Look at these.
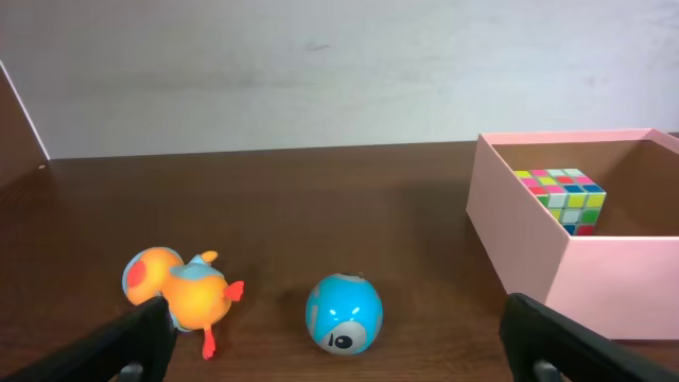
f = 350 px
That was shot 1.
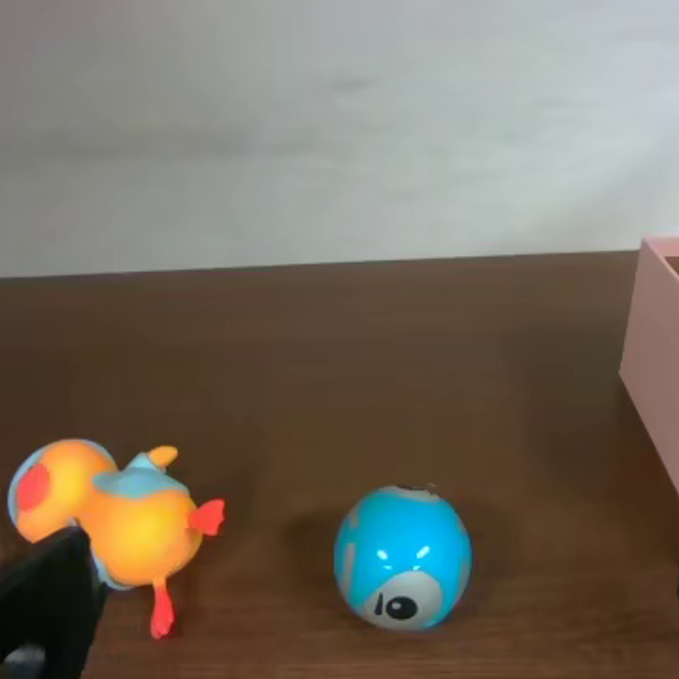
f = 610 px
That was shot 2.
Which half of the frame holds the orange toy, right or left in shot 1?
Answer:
left
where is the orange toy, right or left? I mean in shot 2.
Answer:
left
